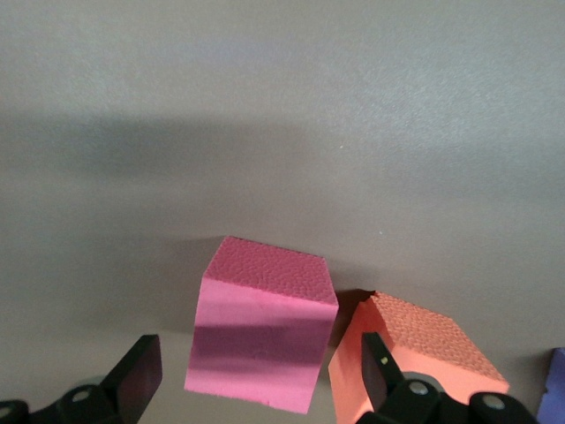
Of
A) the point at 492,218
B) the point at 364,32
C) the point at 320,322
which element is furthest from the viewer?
the point at 492,218

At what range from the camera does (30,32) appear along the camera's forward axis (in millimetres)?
176

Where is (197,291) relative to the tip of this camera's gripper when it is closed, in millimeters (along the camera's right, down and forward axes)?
(-43, -12, 46)

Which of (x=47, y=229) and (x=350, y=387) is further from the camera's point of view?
(x=47, y=229)

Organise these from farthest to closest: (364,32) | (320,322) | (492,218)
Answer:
(492,218)
(364,32)
(320,322)

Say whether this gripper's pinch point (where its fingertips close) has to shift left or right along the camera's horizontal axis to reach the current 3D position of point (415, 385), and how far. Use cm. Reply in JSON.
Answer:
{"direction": "right", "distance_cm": 5.1}

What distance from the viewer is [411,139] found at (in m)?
0.18

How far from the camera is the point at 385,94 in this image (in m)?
0.18

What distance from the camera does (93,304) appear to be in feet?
0.70

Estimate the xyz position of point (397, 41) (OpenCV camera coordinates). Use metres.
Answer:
(0.058, -0.088, 0.173)

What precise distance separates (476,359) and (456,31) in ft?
0.54

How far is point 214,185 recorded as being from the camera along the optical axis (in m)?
0.19

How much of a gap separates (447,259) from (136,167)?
18.8cm

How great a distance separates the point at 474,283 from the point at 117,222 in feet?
0.71

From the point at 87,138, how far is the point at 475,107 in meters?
0.21

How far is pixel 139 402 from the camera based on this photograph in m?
0.13

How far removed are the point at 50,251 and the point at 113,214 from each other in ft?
0.16

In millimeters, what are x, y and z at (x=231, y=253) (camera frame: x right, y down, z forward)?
(-28, 21, 178)

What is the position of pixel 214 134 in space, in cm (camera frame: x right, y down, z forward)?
(-3.9, -4.3, 18.7)

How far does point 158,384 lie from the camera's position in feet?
0.48

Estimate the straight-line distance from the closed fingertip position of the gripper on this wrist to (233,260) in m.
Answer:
0.04

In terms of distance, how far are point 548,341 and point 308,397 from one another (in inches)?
6.52

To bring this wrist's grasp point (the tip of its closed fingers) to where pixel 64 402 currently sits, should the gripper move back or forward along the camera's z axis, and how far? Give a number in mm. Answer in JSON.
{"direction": "back", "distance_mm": 65}

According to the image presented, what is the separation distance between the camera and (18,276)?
0.21m

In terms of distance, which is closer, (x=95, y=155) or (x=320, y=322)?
(x=320, y=322)

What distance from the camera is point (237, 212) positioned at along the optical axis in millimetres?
198

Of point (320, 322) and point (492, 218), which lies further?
point (492, 218)
